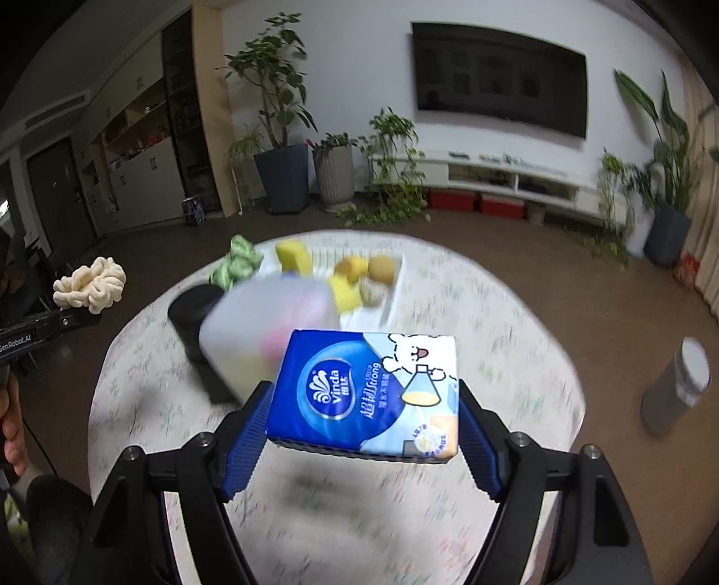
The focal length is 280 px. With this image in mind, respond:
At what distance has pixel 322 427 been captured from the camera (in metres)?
0.091

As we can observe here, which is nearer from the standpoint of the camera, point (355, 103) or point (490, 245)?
point (490, 245)

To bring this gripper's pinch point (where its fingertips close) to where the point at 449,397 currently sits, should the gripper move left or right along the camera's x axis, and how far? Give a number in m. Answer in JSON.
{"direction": "right", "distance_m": 0.031}

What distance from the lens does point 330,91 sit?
1.559 meters

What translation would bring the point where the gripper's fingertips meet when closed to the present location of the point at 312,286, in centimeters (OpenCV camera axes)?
(-3.7, -5.6, 7.2)

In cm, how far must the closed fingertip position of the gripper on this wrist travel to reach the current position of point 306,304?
8.1

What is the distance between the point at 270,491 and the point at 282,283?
0.179 metres

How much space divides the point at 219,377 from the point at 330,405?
0.666 feet

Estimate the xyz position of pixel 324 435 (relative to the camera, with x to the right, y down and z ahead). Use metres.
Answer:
(-0.013, 0.043, 0.089)

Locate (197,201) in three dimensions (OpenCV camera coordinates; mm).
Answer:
(-1556, -1065, 2152)

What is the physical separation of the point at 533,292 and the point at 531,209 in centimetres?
95.1

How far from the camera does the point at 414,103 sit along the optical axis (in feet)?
4.993

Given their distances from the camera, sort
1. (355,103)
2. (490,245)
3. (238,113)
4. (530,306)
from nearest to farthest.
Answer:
(530,306) → (490,245) → (355,103) → (238,113)

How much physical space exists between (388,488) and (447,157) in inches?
74.12

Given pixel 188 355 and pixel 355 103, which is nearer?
pixel 188 355

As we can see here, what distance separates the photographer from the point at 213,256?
1641 mm

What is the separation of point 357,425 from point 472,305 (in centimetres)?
31.4

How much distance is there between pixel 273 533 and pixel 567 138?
8.043 ft

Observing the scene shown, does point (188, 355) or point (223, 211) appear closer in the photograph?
point (188, 355)

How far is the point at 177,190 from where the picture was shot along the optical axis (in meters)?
2.156

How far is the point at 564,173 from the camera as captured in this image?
4.693 feet

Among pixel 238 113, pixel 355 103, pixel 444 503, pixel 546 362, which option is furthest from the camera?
pixel 238 113

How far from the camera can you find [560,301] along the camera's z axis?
104.3 centimetres

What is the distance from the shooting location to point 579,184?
4.222ft

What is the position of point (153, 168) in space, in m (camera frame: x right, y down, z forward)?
(-2.225, -1.559, 2.027)

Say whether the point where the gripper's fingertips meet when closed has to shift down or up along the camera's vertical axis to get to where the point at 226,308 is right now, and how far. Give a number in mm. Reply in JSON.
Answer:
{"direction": "up", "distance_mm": 41}

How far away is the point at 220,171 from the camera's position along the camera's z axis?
6.506 feet
